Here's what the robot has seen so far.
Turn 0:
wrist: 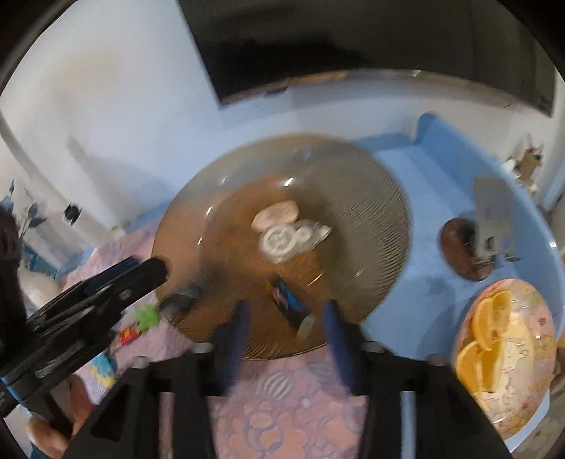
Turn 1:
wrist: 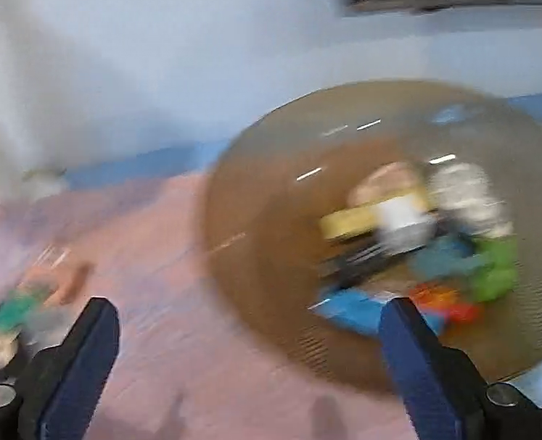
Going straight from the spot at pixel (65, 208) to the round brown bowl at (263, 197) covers 0.19 m.
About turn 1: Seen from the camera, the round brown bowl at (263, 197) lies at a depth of 0.34 m.
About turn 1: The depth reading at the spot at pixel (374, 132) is 0.36 m.
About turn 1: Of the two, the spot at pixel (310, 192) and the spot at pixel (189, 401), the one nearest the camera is the spot at pixel (189, 401).
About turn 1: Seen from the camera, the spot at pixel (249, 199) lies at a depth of 0.33 m.
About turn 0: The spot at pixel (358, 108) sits 0.31 m from the camera.
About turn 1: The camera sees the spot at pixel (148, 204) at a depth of 0.39 m.
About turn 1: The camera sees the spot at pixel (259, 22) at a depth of 0.39 m.
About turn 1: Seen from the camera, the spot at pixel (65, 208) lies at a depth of 0.39 m.
